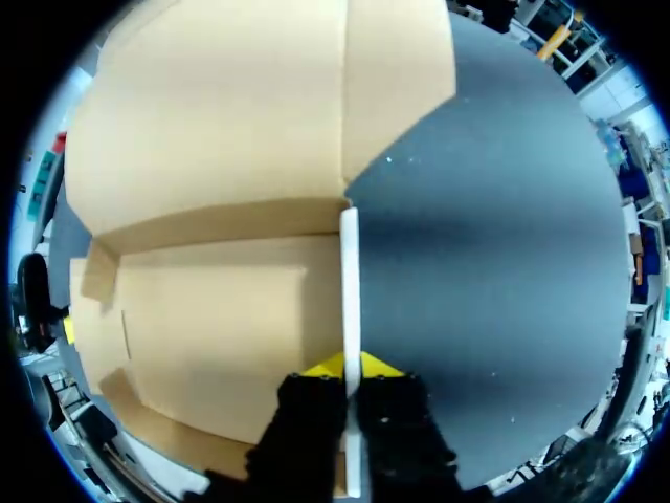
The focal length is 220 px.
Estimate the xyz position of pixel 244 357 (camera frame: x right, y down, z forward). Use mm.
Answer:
(-61, 51, 108)

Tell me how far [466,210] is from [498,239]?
3.0cm

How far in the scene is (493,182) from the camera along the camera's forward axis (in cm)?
11.9

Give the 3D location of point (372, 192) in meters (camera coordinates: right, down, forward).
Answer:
(0.012, -0.043, 0.116)

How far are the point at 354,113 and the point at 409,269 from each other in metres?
0.11

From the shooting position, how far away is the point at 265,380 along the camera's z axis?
0.356 feet

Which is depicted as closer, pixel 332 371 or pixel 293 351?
pixel 332 371

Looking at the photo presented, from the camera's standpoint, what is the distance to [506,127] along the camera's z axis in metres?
0.12

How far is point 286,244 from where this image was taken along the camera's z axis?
112mm

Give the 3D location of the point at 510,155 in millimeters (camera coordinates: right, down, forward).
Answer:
(127, -90, 121)

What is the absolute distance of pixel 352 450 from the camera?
80 millimetres

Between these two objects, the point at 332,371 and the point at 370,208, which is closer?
the point at 332,371

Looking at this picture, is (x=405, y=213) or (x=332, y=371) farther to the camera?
(x=405, y=213)

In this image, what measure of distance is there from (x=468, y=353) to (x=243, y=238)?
0.487 feet

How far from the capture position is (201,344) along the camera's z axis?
10.8 centimetres

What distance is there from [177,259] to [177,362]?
0.07m

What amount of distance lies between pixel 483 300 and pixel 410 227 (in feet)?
0.21

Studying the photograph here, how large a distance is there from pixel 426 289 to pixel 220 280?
11.7 centimetres

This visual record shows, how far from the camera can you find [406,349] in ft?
0.37

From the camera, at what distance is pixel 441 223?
0.12 meters

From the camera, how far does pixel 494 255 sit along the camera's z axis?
11.7 cm
